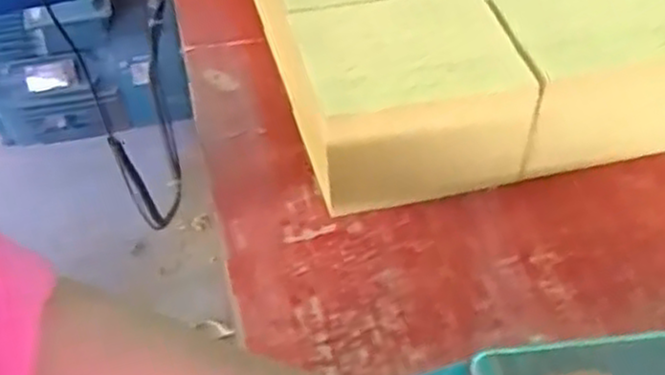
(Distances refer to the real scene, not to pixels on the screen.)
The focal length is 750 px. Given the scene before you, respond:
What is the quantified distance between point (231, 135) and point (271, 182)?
2.44 inches

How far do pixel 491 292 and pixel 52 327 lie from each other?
337 mm

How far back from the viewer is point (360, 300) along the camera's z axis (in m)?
0.54

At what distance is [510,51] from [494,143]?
0.228 feet

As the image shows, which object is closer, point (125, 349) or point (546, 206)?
point (125, 349)

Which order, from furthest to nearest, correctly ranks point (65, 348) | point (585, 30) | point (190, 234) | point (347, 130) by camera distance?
point (190, 234) → point (585, 30) → point (347, 130) → point (65, 348)

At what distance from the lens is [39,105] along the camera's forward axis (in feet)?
4.52

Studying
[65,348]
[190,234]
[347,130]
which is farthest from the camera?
[190,234]

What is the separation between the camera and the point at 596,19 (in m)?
0.59

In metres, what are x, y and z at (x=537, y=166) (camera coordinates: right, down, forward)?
(0.165, -0.016, 0.615)

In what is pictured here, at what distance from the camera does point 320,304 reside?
54.0cm

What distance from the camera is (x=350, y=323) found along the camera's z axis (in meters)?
0.53

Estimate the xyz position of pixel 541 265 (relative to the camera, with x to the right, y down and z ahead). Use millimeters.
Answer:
(157, 59, 572)

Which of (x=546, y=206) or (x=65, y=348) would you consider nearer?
(x=65, y=348)

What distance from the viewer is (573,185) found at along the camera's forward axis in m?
0.62

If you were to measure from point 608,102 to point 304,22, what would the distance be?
236mm

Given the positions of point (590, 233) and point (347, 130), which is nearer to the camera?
point (347, 130)

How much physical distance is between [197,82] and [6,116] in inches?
34.50

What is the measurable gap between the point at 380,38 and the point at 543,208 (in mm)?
189

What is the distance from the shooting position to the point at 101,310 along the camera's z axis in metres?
0.33

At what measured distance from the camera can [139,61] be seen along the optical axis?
1.36m

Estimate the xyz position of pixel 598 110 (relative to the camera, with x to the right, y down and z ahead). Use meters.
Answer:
(0.201, -0.058, 0.577)

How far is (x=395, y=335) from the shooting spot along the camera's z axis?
530 mm
